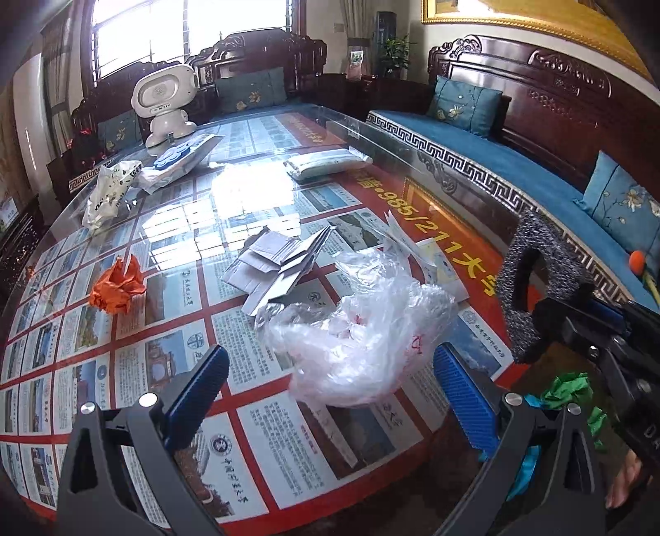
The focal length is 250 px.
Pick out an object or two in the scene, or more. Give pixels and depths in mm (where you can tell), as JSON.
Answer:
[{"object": "white printed bag", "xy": [109, 193]}, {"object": "wipes pack", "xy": [325, 163], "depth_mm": 365}, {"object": "orange paper ball", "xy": [117, 286], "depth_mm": 166}, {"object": "blue-and-white packet", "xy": [181, 161], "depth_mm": 379}, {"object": "crumpled clear plastic bag", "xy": [363, 330]}, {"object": "blue-cushioned wooden bench", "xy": [515, 173], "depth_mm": 708}]

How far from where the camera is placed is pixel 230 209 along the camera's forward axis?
0.308 m

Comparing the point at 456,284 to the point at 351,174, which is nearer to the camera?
the point at 456,284

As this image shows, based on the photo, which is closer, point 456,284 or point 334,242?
point 456,284

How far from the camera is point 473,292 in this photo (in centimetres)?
21.1

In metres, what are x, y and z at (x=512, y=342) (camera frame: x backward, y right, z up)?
(-0.115, 0.104, -0.038)

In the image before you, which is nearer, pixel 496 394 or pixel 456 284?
pixel 496 394

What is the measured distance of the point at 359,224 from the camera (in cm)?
28.1

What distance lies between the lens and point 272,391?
151mm

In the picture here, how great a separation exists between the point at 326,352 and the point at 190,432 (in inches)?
2.62

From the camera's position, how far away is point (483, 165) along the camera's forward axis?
718mm

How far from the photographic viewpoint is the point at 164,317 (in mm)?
187

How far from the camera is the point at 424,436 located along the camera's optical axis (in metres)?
0.128

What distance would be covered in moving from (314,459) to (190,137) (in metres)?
0.953

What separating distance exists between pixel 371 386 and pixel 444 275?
0.149m

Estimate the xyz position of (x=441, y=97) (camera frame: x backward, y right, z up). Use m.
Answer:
(-1.191, 0.692, 1.117)

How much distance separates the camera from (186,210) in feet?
1.024

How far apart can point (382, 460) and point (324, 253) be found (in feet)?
0.611
